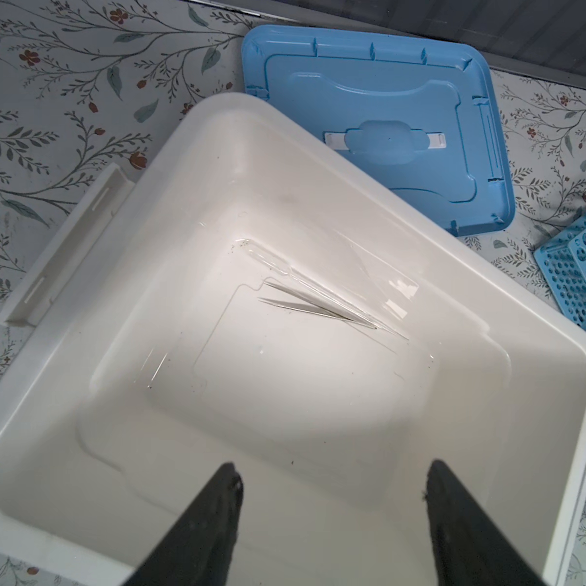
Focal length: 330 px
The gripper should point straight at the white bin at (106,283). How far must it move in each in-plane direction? Left: 4.4 inches, up: 0.7 inches.
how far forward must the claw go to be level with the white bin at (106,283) 3.5 inches.
